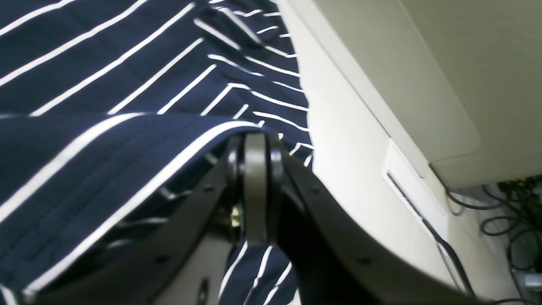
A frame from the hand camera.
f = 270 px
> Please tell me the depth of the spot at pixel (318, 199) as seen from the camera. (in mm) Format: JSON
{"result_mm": 78}
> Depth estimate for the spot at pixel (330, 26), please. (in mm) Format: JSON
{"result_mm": 450}
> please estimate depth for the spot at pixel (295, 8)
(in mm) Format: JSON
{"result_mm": 393}
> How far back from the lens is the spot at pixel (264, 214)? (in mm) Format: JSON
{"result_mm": 96}
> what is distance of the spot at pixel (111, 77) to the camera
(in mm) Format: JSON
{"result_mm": 202}
